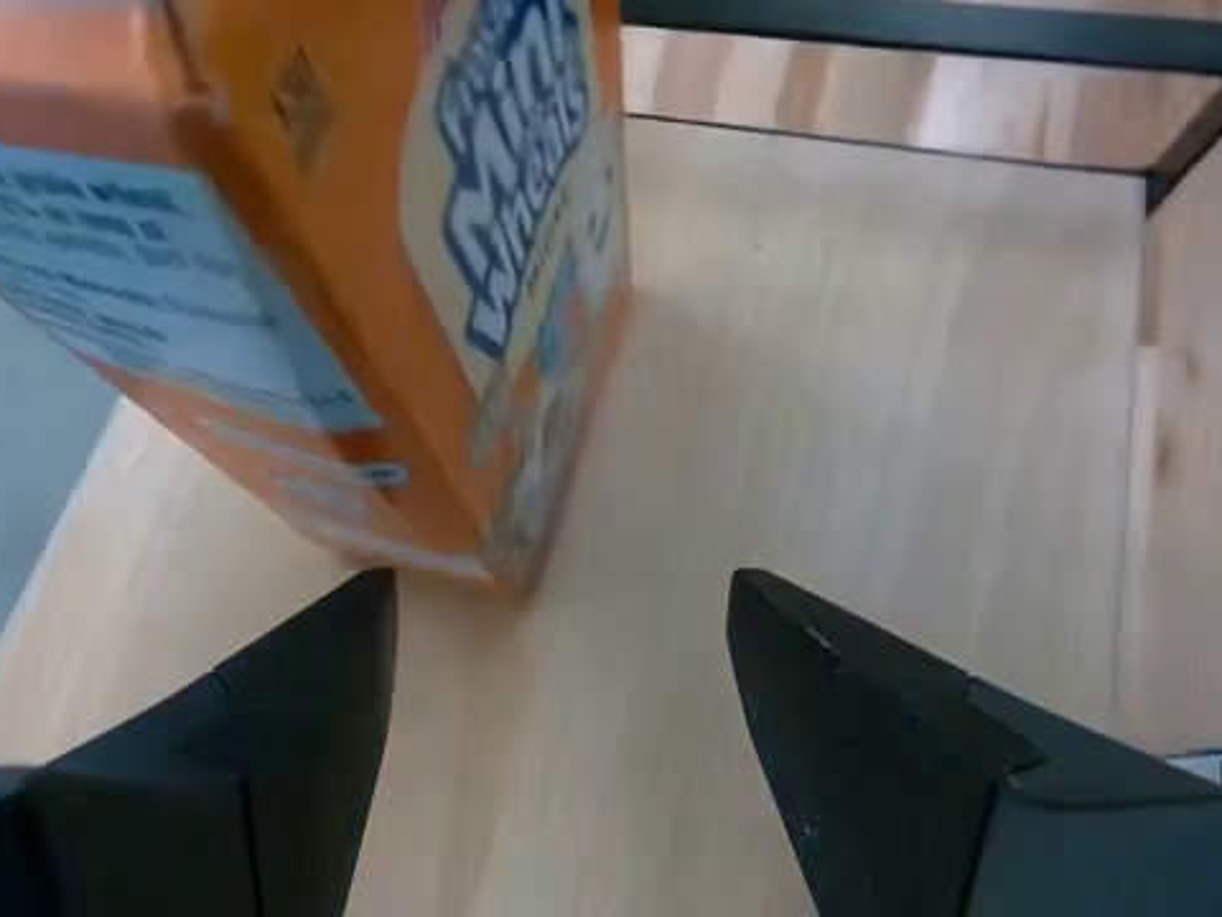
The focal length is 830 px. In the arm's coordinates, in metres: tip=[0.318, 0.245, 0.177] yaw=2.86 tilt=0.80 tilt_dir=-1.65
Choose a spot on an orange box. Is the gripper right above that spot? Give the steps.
Orange box: pixel (281, 192)
Spot straight below the gripper: (603, 665)
Gap right in the picture ≈ -0.009 m
Gap up in the picture ≈ 0.008 m
Picture right, in the arm's axes = (cos(yaw), sin(yaw)) = (cos(2.86), sin(2.86)) = (-0.961, 0.278)
Picture up, in the arm's axes = (-sin(yaw), cos(yaw)) = (-0.278, -0.961)
Move = gap right × picture right + gap up × picture up = -0.009 × (-0.961, 0.278) + 0.008 × (-0.278, -0.961) = (0.006, -0.010) m
Goal = tip + move = (0.318, 0.245) + (0.006, -0.010) = (0.324, 0.235) m
Distance to move = √(0.006² + (-0.010)²) = 0.012 m
Lined up (within 0.02 m)? 0.012 < 0.02, so yes
